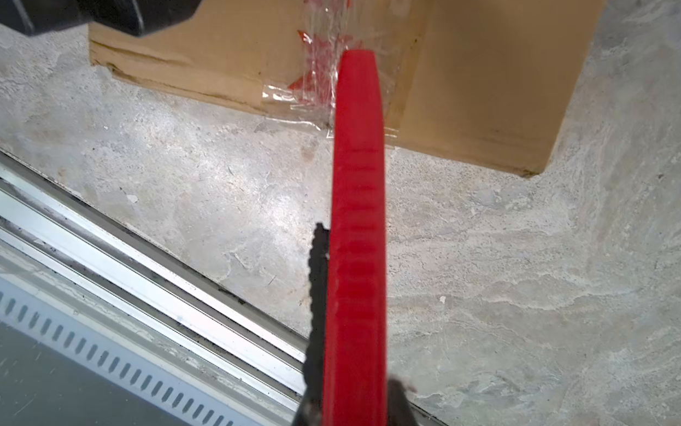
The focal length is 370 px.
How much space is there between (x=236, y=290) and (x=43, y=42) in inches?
8.98

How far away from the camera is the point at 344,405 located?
67 millimetres

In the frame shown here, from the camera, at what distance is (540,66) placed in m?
0.15

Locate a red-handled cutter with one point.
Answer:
(358,180)

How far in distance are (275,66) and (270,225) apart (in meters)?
0.17

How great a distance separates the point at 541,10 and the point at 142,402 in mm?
426

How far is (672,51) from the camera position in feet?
0.86

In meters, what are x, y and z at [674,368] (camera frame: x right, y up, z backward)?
(0.319, -0.137, -0.352)

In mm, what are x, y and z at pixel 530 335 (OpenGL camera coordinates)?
(176, -105, -343)

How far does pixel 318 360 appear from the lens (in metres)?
0.32

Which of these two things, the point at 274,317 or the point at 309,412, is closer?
the point at 309,412

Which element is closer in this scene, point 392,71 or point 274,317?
point 392,71

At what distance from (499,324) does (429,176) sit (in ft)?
0.49

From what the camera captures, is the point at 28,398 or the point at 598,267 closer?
the point at 598,267

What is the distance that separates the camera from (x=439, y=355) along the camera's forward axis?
0.35m

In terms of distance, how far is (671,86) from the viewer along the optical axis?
27.1 centimetres

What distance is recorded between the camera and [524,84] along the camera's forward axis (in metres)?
0.15

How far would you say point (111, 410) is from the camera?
368 mm
